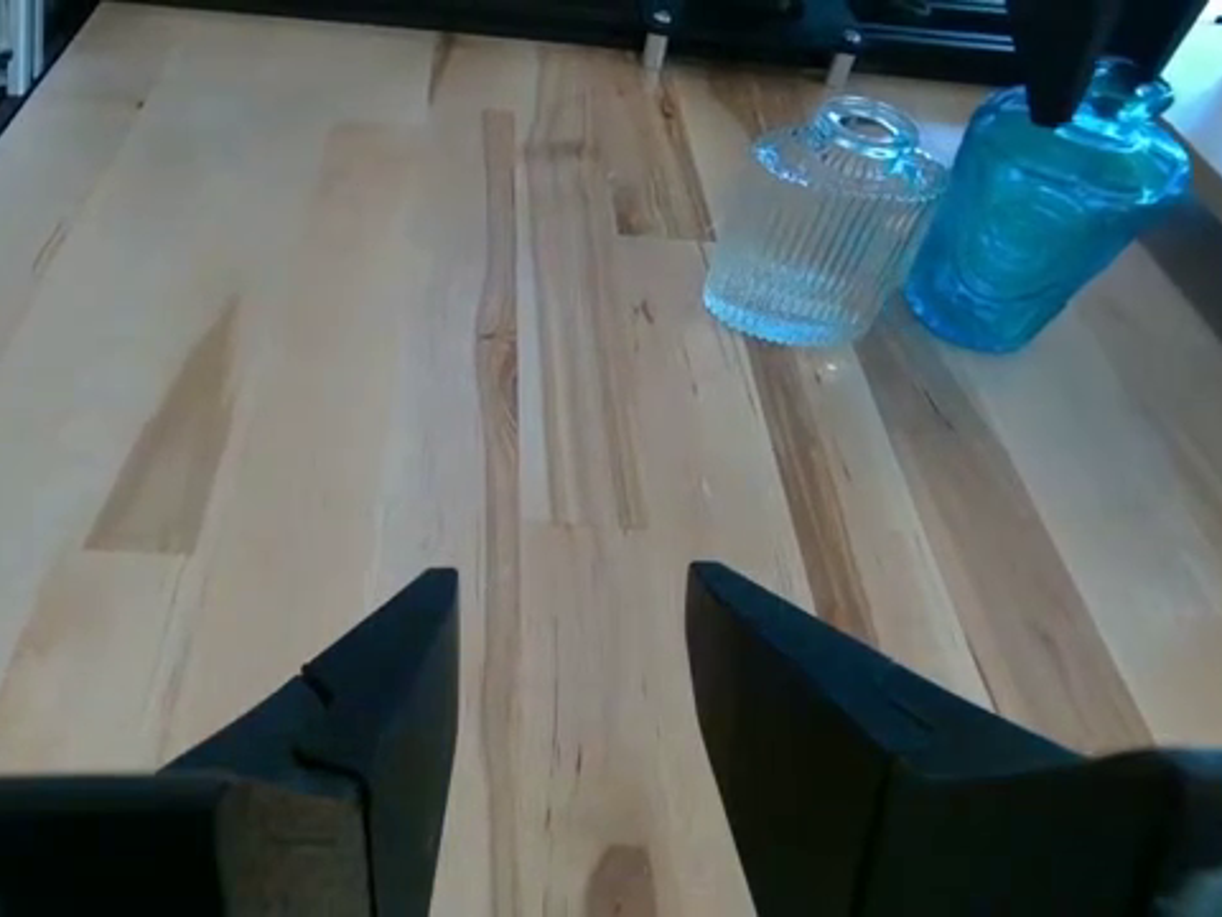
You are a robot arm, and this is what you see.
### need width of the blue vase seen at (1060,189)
6.9cm

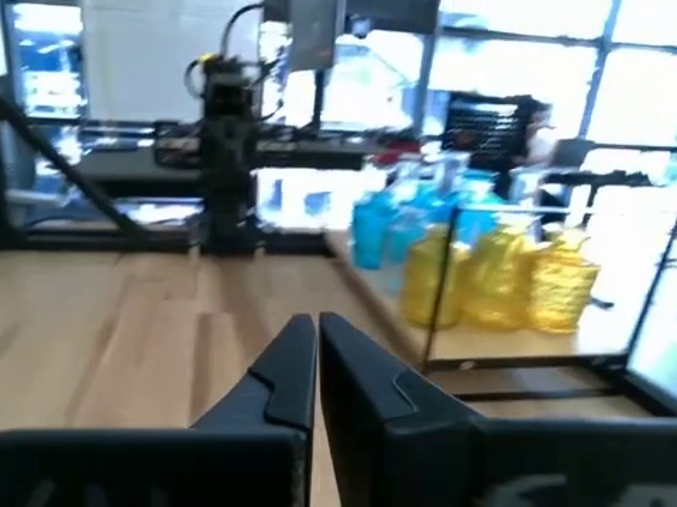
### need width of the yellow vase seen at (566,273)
5.5cm

